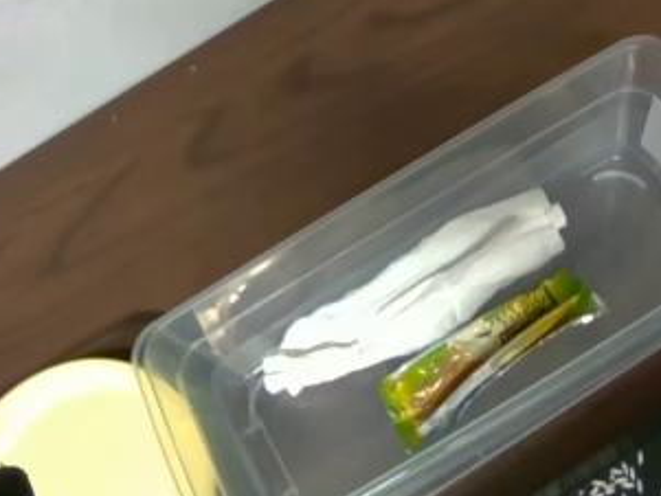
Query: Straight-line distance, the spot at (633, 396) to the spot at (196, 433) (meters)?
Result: 0.241m
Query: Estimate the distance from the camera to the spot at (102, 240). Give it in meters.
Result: 0.530m
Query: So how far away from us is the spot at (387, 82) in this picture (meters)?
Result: 0.515m
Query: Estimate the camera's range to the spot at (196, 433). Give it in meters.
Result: 0.377m
